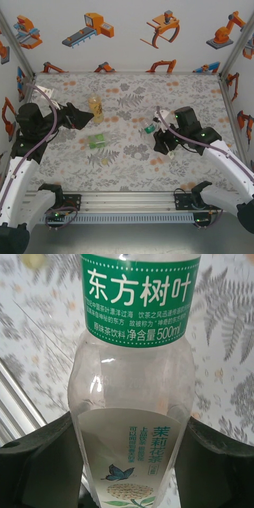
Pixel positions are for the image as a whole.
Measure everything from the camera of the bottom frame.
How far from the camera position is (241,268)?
25.5cm

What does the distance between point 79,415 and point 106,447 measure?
0.019 meters

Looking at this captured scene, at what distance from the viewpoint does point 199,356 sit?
10.82 inches

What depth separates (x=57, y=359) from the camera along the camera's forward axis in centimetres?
31.2

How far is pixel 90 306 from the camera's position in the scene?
0.231 ft

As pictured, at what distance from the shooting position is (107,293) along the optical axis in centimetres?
6.4

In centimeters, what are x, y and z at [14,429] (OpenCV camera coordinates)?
(-17.9, 7.6, 33.7)

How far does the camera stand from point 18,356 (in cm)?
32.3

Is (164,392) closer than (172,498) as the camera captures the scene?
Yes

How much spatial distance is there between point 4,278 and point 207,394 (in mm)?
337

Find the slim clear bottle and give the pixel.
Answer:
[135, 386]

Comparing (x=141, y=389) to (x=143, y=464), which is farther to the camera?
(x=143, y=464)

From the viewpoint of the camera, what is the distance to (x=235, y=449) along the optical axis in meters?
0.068

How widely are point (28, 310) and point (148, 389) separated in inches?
11.85

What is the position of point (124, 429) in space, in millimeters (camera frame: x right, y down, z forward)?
(-1, 20, 86)

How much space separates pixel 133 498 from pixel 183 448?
2.01 inches

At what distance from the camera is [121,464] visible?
0.330 ft

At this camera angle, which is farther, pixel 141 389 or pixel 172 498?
pixel 172 498
